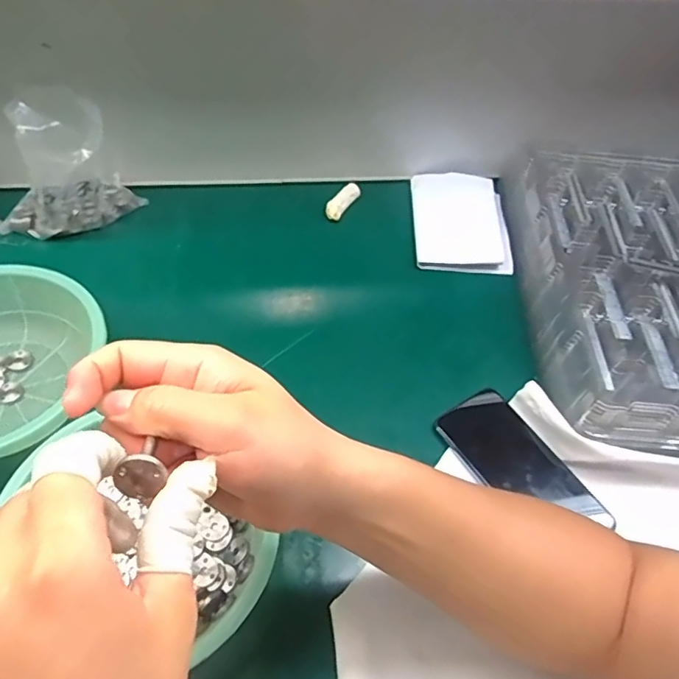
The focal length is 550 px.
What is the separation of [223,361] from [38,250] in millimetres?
451

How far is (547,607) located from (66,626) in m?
0.262

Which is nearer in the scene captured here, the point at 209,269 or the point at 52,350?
the point at 52,350

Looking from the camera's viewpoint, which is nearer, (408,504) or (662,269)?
(408,504)

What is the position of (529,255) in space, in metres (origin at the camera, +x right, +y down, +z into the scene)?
(0.209, -0.092, 0.608)

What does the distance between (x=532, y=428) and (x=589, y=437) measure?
49 millimetres

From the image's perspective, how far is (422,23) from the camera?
24.30 inches

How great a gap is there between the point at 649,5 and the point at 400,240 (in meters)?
0.346

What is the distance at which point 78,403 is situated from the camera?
0.783 feet

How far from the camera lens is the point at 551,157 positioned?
662 mm

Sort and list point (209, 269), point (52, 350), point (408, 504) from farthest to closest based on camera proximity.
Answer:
point (209, 269), point (52, 350), point (408, 504)

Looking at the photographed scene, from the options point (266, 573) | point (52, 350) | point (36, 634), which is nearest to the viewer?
point (36, 634)

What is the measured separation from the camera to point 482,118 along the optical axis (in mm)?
673

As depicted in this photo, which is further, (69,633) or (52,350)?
(52,350)

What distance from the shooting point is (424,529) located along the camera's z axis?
29.6 centimetres

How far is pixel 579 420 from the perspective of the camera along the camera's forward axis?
468 mm

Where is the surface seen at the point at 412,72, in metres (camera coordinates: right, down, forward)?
(0.089, -0.324, 0.673)

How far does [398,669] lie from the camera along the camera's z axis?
0.385 m

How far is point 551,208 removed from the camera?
61.2 centimetres

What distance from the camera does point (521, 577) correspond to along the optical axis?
316mm

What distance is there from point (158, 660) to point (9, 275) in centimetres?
42.6

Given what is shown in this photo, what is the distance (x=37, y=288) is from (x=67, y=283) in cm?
3.5

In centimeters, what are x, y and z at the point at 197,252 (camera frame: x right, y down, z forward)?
(-15.8, -9.7, 61.6)
